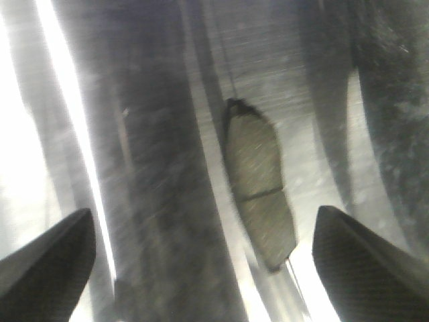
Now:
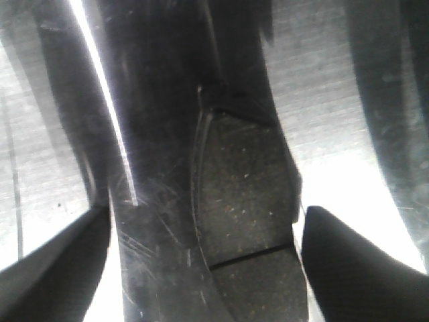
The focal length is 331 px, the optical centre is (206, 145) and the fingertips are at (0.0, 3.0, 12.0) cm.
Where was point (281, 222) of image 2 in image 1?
[279, 172]
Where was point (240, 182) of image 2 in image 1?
[257, 148]
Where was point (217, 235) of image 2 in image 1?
[245, 179]
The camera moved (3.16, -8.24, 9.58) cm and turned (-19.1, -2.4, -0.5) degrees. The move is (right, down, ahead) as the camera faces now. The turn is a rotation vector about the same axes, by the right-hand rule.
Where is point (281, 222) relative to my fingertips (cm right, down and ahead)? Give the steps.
In image 1: (279, 172)
Lens distortion: small
With the camera's turn undone = (279, 172) rotated by (19.1, 2.4, 0.5) degrees = (296, 60)
Disparity in y = 60 - 222 = -162 px
Pixels from centre = 60 - 145 = -85 px
Depth = (focal length · move down - pixels from centre · move ahead) / disparity = (331 · (-8.24) - (-85) · 9.58) / (-162) = (-2727.44 - (-814.3)) / (-162) = -1913.14 / (-162) = 11.8 cm
Right of the camera = (x - centre x) · depth / focal length = (281 - 206) · 11.8 / 331 = 2.7 cm
Down from the camera = (y - centre y) · depth / focal length = (222 - 145) · 11.8 / 331 = 2.7 cm
Offset = (right, down, depth) - fingertips = (2.7, 2.7, 11.8) - (0.0, 3.0, 12.0) = (2.7, -0.3, -0.2) cm
Between the fingers? maybe
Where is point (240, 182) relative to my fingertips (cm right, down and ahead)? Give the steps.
In image 1: (257, 148)
Lens distortion: small
With the camera's turn undone = (257, 148) rotated by (19.1, 2.4, 0.5) degrees = (275, 34)
Disparity in y = 34 - 182 = -148 px
Pixels from centre = 34 - 145 = -111 px
Depth = (focal length · move down - pixels from centre · move ahead) / disparity = (331 · (-8.24) - (-111) · 9.58) / (-148) = (-2727.44 - (-1063.38)) / (-148) = -1664.06 / (-148) = 11.2 cm
Right of the camera = (x - centre x) · depth / focal length = (240 - 206) · 11.2 / 331 = 1.2 cm
Down from the camera = (y - centre y) · depth / focal length = (182 - 145) · 11.2 / 331 = 1.3 cm
Offset = (right, down, depth) - fingertips = (1.2, 1.3, 11.2) - (0.0, 3.0, 12.0) = (1.2, -1.7, -0.8) cm
Between the fingers? no
